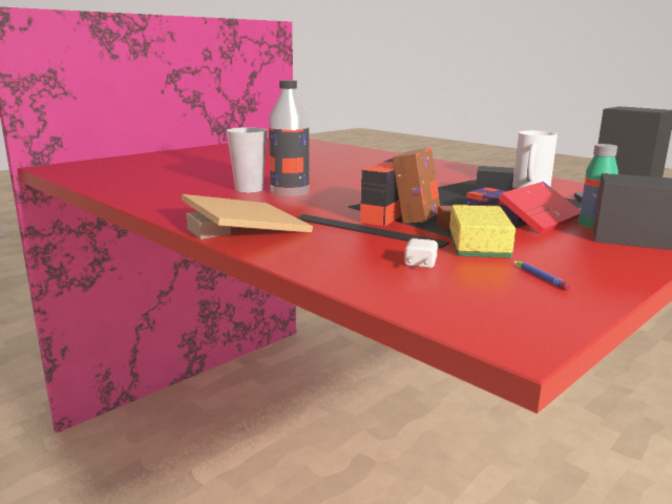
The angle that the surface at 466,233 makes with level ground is 90 degrees.
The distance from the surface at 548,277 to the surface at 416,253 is 5.9 inches.
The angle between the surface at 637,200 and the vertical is 0 degrees.
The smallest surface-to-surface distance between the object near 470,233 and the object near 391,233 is 0.2 inches.
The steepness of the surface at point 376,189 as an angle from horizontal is 90 degrees.
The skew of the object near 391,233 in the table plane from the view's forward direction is 57 degrees.
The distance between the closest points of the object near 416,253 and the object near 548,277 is 3.6 inches.
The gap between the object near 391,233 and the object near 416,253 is 1.8 inches.
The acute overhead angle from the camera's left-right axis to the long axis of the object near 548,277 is 67 degrees.
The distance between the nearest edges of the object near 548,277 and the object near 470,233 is 0.8 inches.
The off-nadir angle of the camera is 71 degrees.
